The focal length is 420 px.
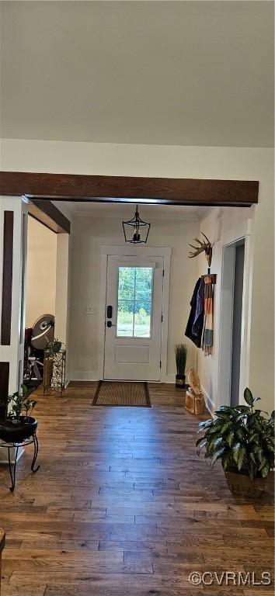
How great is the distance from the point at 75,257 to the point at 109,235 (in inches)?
23.9

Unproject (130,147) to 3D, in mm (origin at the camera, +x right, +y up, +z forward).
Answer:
(-50, 1144, 3207)

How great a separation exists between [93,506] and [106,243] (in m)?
4.19

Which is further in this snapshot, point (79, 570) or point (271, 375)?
point (271, 375)

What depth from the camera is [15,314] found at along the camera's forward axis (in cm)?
334

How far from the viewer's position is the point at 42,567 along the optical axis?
2.16 metres

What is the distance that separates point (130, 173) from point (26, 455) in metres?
2.46

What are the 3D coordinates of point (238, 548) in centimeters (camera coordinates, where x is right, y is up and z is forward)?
(56, -140, 237)

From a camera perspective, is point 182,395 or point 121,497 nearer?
point 121,497

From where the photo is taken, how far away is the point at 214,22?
2.07m

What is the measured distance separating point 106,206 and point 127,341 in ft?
6.59

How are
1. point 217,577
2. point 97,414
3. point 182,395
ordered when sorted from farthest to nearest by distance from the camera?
point 182,395, point 97,414, point 217,577

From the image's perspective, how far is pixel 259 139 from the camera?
10.1 ft

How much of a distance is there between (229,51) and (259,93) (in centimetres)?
39

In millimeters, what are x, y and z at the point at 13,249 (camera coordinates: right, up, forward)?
(-973, 381, 3326)

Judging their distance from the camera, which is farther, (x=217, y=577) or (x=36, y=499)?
(x=36, y=499)

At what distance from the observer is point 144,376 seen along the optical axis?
6398mm

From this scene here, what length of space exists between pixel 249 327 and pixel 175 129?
1.56 m

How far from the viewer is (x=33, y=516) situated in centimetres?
263

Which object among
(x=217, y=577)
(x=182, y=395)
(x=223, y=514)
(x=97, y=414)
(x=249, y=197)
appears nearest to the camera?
(x=217, y=577)

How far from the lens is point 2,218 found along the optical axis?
3312mm

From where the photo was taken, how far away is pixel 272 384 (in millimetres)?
3240

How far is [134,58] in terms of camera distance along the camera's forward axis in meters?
2.33
